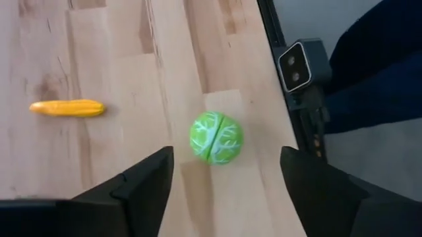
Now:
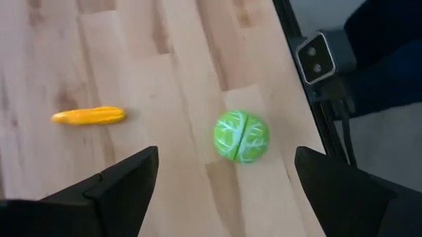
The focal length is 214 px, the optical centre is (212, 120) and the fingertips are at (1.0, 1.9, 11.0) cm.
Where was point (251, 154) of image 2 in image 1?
[224, 155]
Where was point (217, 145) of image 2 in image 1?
[192, 145]
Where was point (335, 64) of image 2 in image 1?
[311, 74]
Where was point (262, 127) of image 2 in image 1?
[235, 129]
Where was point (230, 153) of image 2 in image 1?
[203, 153]
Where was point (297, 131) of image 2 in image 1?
[274, 137]
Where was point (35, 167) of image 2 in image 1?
[8, 156]
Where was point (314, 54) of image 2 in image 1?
[293, 63]
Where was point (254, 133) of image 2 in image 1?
[227, 135]
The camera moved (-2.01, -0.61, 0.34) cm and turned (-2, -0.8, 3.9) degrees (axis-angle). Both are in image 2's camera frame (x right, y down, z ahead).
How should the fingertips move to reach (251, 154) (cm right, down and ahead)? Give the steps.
In image 1: (224, 155)
Lens distortion: small
Corrected for the turn = (224, 155) rotated by (2, 0.8, -3.9) degrees = (229, 146)
Disparity in x = 229 - 251 = -22 px
Pixels from centre = 229 - 212 = 17 px
Depth = (focal length * move right - pixels from centre * move ahead) / disparity = (214 * (-2.01) - 17 * 0.34) / (-22) = (-430.14 - 5.78) / (-22) = -435.92 / (-22) = 19.8 cm
Right of the camera = (x - centre x) * depth / focal length = (251 - 212) * 19.8 / 214 = 3.6 cm
Down from the camera = (y - centre y) * depth / focal length = (154 - 120) * 19.8 / 214 = 3.1 cm
From the fingertips = (right, down, depth) - fingertips = (3.6, 3.1, 19.8) - (1.0, 1.9, 11.0) = (2.6, 1.2, 8.8) cm
Between the fingers? no
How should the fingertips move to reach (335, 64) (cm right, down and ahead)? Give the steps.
In image 1: (311, 74)
Lens distortion: small
Corrected for the turn = (311, 74) rotated by (2, 0.8, -3.9) degrees = (312, 59)
Disparity in x = 312 - 335 = -23 px
Pixels from centre = 312 - 212 = 100 px
Depth = (focal length * move right - pixels from centre * move ahead) / disparity = (214 * (-2.01) - 100 * 0.34) / (-23) = (-430.14 - 34) / (-23) = -464.14 / (-23) = 20.2 cm
Right of the camera = (x - centre x) * depth / focal length = (335 - 212) * 20.2 / 214 = 11.6 cm
Down from the camera = (y - centre y) * depth / focal length = (64 - 120) * 20.2 / 214 = -5.3 cm
From the fingertips = (right, down, depth) - fingertips = (11.6, -5.3, 20.2) - (1.0, 1.9, 11.0) = (10.6, -7.2, 9.2) cm
Between the fingers? no
